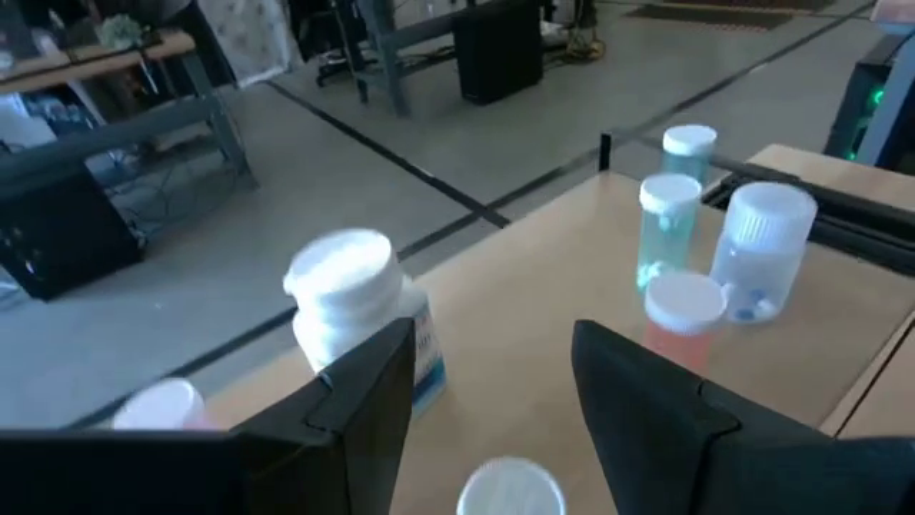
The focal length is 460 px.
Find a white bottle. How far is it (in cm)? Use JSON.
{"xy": [353, 292], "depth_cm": 15.7}
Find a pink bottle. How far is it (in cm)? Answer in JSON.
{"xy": [684, 295], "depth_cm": 16.0}
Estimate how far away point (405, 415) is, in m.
0.092
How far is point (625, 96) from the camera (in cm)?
294.1
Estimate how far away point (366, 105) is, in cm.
348.3
